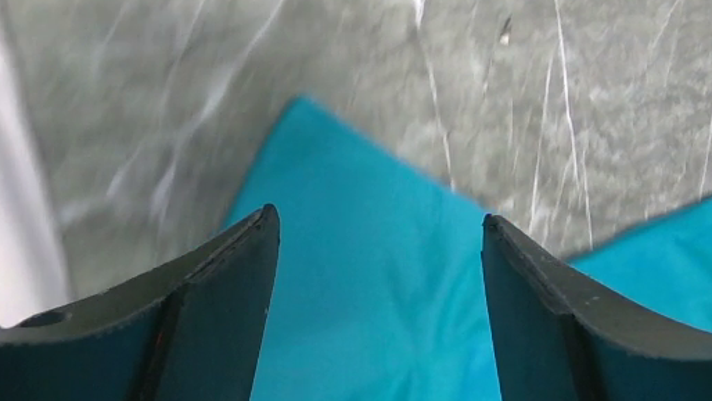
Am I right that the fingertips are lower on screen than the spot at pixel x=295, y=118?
Yes.

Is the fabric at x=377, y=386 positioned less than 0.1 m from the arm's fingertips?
No.

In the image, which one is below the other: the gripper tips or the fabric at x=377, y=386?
The fabric at x=377, y=386.

